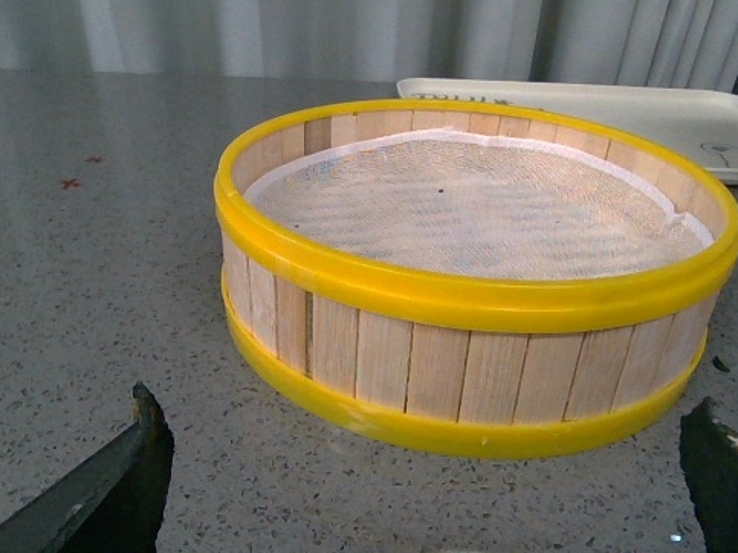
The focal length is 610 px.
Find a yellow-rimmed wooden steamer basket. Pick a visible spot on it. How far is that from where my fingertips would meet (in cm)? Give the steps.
Where the fingertips would meet: pixel (419, 434), depth: about 10.2 cm
Yellow-rimmed wooden steamer basket: pixel (449, 364), depth: about 18.7 cm
Ahead = object depth - fingertip depth = 18.7 - 10.2 = 8.5 cm
Right of the fingertips: about 1.7 cm
Down from the fingertips: about -0.3 cm
Distance = sqrt(ahead^2 + right^2 + down^2) = sqrt(8.5^2 + 1.7^2 + (-0.3)^2) = 8.7 cm
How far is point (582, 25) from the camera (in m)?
0.69
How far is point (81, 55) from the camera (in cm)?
69.8
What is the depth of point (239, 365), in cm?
24.2
